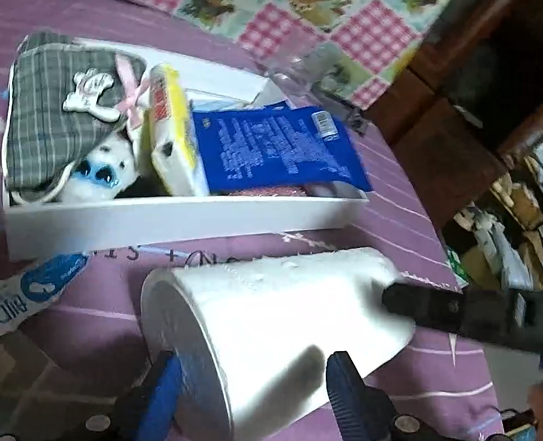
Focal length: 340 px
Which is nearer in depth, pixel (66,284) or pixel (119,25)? pixel (66,284)
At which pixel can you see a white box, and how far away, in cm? (186,225), 19 cm
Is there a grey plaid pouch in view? yes
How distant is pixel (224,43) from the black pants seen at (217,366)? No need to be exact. I can't find the black pants in this picture.
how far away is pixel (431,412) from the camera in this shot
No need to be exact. 23 cm
